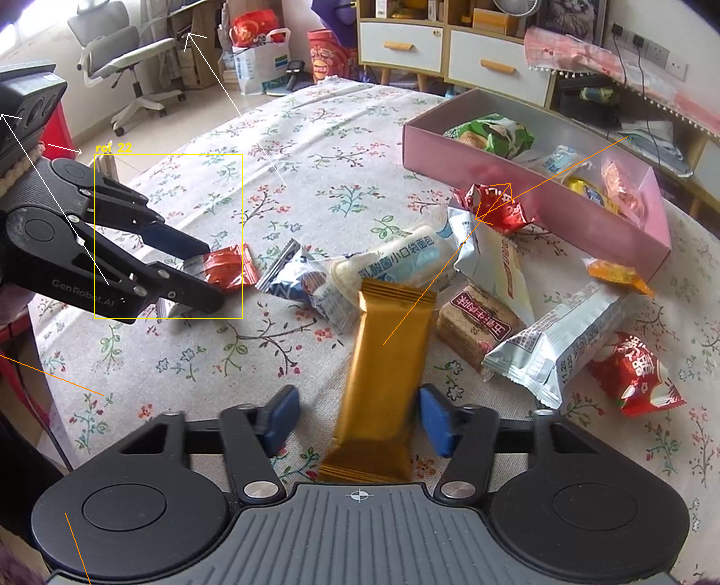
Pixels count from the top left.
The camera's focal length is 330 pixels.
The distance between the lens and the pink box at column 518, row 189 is 23.8 cm.
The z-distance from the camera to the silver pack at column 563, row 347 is 13.6 cm.
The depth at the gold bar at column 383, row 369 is 12.8 cm.
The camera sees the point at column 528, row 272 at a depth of 21.8 cm.
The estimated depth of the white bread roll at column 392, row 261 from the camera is 18.3 cm.
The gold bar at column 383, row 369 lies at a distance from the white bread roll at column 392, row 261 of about 7.4 cm.
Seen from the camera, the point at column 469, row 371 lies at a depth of 17.4 cm.
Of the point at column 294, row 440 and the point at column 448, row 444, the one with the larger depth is the point at column 294, row 440.
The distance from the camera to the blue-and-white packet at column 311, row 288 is 18.5 cm.
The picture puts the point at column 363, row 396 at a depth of 12.5 cm.
